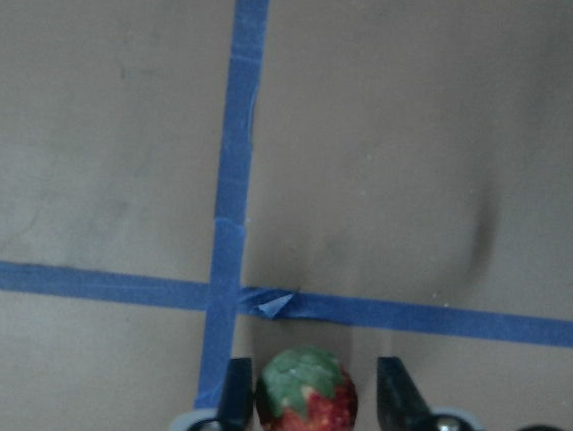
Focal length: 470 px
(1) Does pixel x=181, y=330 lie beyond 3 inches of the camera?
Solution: Yes.
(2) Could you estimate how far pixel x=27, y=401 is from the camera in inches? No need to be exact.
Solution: 6
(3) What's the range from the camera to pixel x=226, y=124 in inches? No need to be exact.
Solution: 6
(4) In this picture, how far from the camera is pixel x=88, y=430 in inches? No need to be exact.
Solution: 6
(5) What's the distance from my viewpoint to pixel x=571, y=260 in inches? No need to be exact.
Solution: 6
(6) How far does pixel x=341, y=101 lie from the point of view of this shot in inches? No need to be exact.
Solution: 6
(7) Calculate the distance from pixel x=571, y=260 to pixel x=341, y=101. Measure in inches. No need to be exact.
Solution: 4
